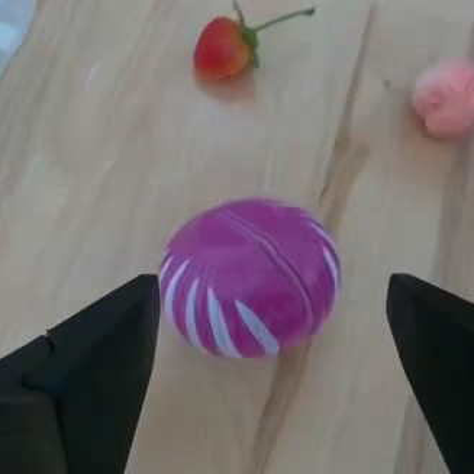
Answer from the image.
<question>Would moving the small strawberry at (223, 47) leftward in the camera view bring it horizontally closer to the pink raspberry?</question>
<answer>no</answer>
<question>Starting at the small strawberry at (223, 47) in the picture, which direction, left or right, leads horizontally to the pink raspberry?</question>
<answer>right</answer>
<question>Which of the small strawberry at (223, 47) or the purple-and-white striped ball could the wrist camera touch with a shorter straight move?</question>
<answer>the purple-and-white striped ball</answer>
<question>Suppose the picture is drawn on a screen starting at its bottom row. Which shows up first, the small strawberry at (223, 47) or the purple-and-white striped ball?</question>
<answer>the purple-and-white striped ball</answer>
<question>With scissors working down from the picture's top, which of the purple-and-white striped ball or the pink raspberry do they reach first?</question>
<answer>the pink raspberry</answer>
